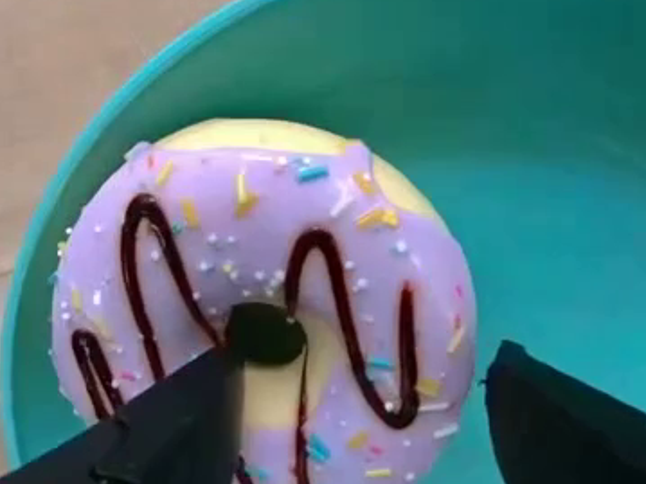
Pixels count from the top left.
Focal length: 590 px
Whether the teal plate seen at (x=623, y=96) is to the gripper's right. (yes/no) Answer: yes
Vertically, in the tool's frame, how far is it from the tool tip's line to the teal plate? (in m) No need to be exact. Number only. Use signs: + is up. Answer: +0.05
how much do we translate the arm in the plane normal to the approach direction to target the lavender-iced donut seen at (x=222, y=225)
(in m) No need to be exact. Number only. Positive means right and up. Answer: (-0.03, +0.03)
